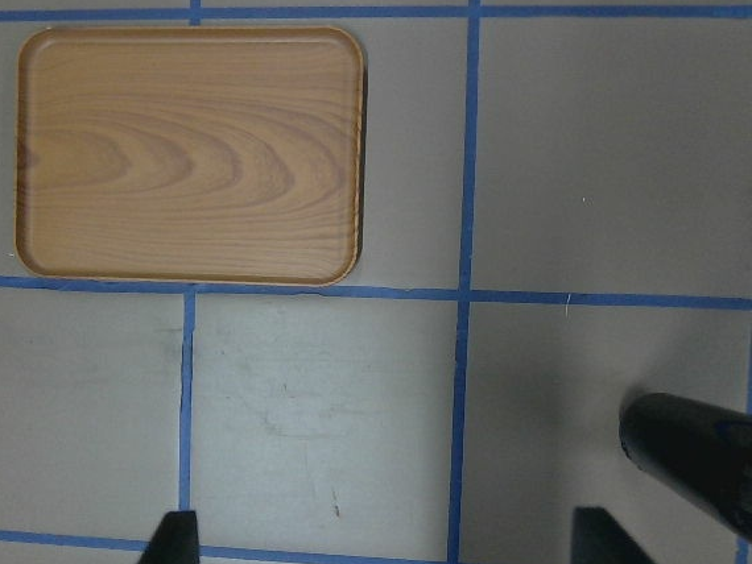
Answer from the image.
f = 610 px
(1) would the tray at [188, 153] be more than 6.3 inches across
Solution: yep
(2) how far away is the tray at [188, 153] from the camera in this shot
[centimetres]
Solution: around 53.8 centimetres
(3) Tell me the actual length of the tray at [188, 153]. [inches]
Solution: around 12.2 inches
